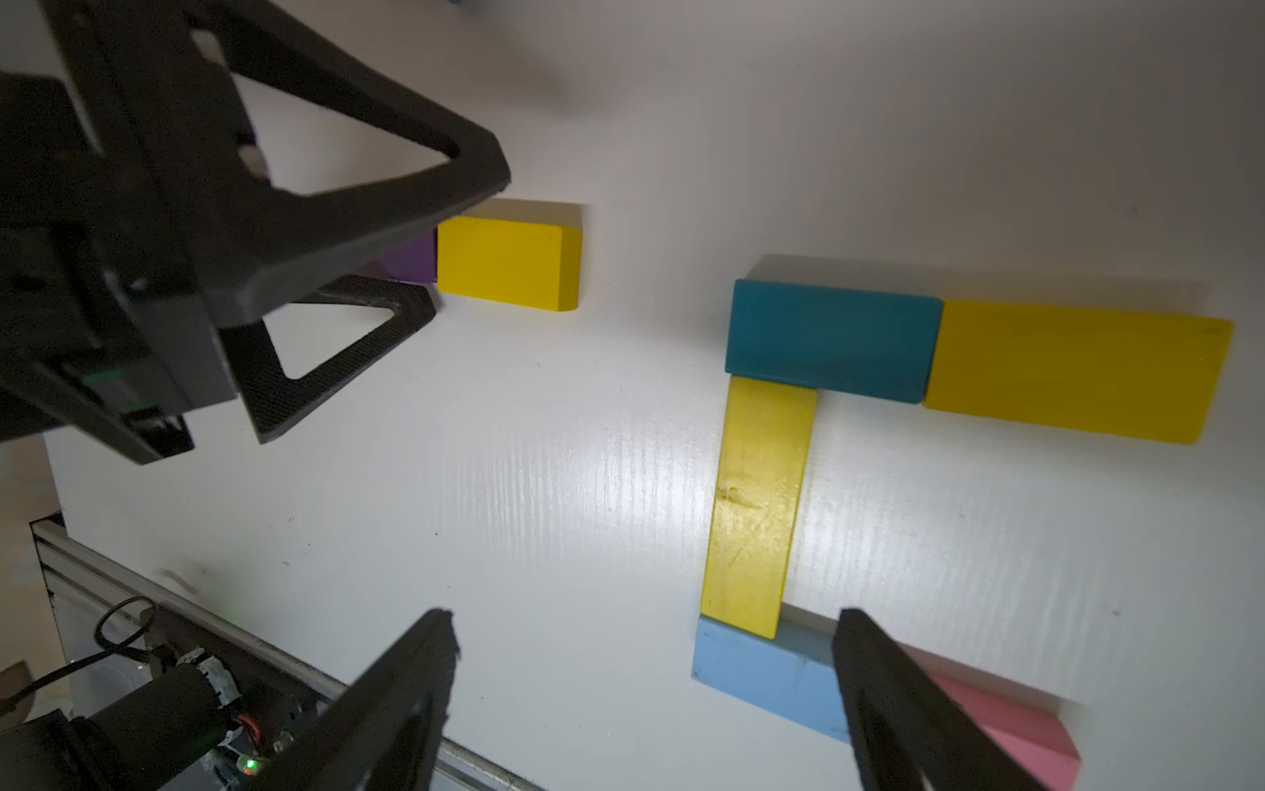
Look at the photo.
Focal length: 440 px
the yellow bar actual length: 8.8 cm
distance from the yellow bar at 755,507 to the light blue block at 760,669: 5.9 cm
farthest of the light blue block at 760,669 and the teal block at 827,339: The light blue block
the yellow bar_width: 2.9 cm
